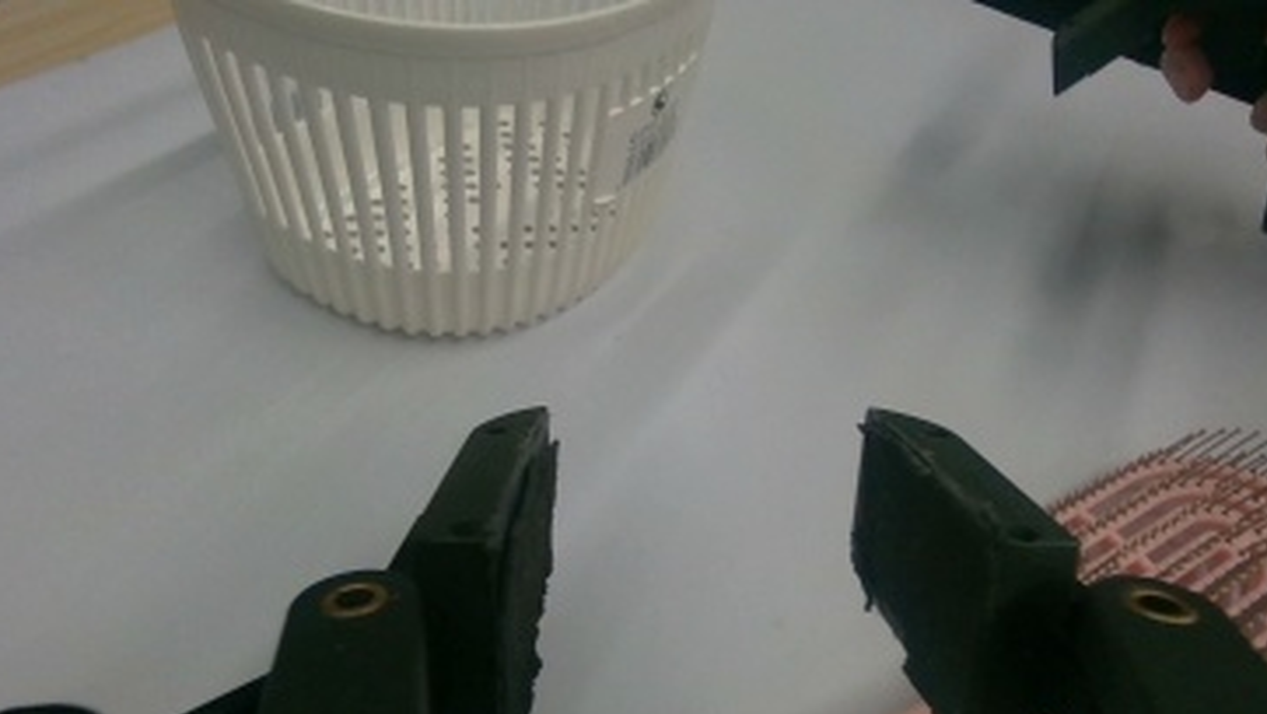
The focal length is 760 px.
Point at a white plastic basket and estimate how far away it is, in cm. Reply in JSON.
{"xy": [446, 131], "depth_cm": 17.4}
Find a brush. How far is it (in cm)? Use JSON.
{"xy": [1237, 516], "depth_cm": 22.6}
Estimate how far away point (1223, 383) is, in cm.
29.1
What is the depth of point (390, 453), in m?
0.213
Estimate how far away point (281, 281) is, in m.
0.244
